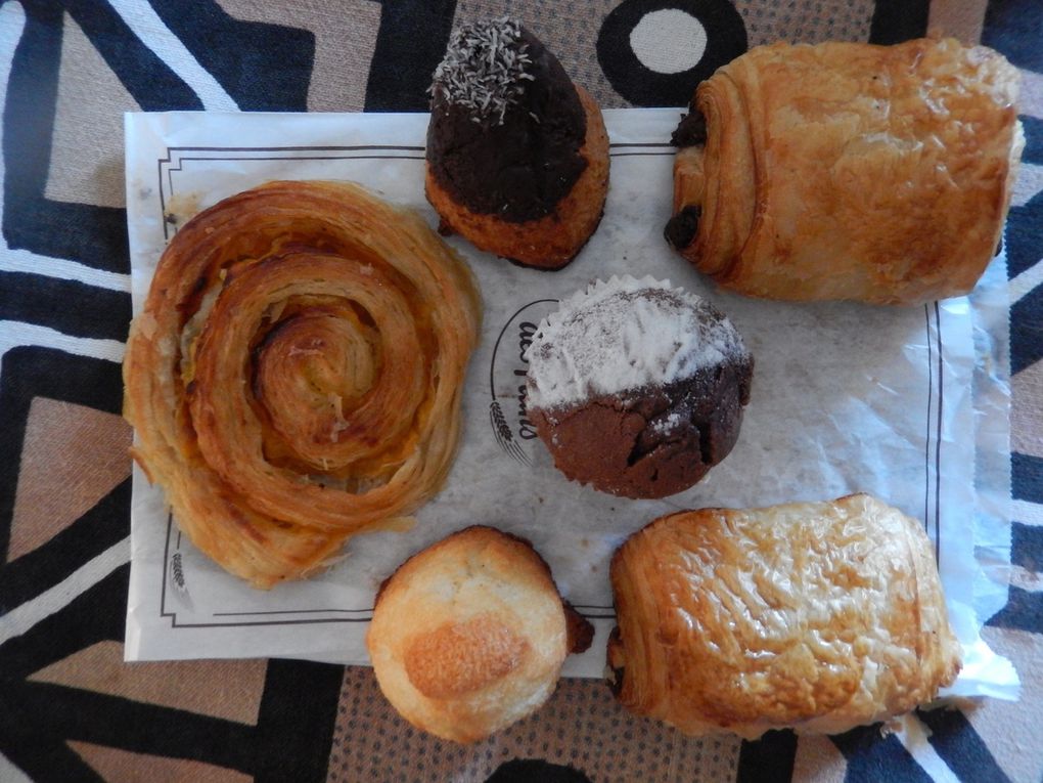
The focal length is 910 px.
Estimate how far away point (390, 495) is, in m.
0.304
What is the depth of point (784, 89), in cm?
27.6
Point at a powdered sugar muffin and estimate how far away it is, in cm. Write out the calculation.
Position in the image: (638, 386)
Edge pixels: (530, 367), (742, 405)
Size in pixels = √((742 - 530)² + (405 - 367)²) = 215 px
Real size ≈ 6.4 cm
Distance = focal length × real size / size in pixels = 910 × 6.4 / 215 = 27.1 cm
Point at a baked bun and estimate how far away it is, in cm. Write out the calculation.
Position in the image: (848, 170)
Edge pixels: (676, 199), (1024, 142)
Size in pixels = √((1024 - 676)² + (199 - 142)²) = 353 px
Real size ≈ 10.6 cm
Distance = focal length × real size / size in pixels = 910 × 10.6 / 353 = 27.3 cm
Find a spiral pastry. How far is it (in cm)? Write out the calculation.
Position in the image: (299, 373)
Edge pixels: (229, 570), (361, 188)
Size in pixels = √((361 - 229)² + (570 - 188)²) = 404 px
Real size ≈ 13.4 cm
Distance = focal length × real size / size in pixels = 910 × 13.4 / 404 = 30.2 cm
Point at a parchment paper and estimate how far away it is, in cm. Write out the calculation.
Position in the image: (507, 479)
Edge pixels: (138, 304), (1007, 448)
Size in pixels = √((1007 - 138)² + (448 - 304)²) = 881 px
Real size ≈ 30.6 cm
Distance = focal length × real size / size in pixels = 910 × 30.6 / 881 = 31.6 cm
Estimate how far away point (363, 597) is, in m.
0.318
